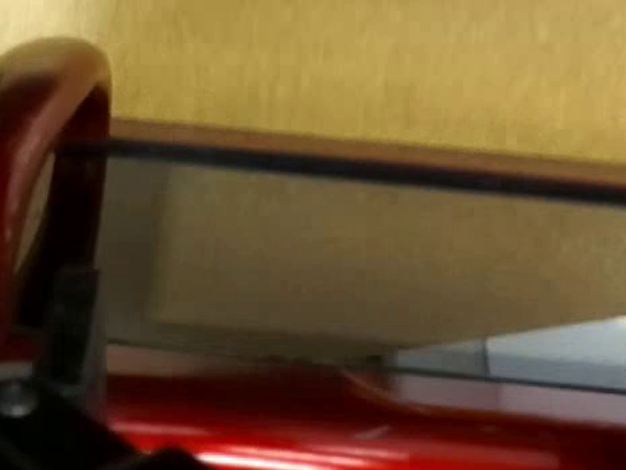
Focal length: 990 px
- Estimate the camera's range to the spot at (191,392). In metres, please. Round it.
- 0.15 metres
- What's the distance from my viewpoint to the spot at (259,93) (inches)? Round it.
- 17 inches
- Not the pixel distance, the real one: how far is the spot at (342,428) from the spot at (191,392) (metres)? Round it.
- 0.02 metres
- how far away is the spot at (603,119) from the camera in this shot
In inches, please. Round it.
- 17 inches
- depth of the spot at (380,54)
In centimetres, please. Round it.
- 42 centimetres
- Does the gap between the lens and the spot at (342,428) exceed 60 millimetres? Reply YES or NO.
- YES
